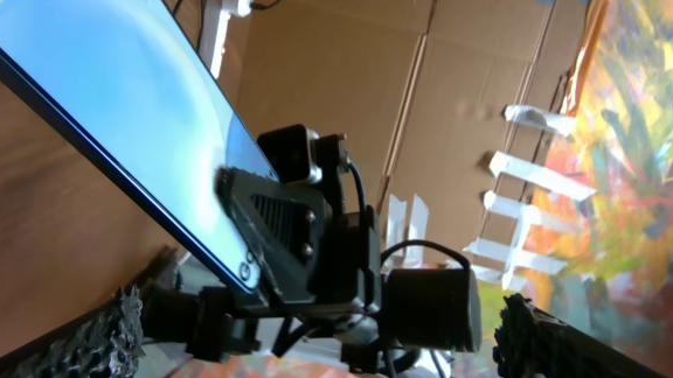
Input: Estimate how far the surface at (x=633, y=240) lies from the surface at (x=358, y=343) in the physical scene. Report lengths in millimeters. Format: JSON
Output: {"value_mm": 1254}
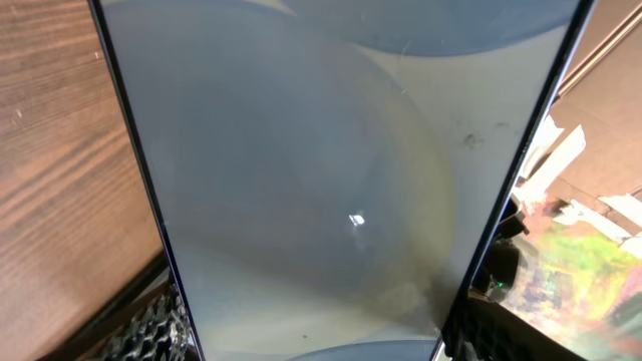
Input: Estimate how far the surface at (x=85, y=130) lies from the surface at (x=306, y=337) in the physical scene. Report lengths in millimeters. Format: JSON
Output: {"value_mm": 168}
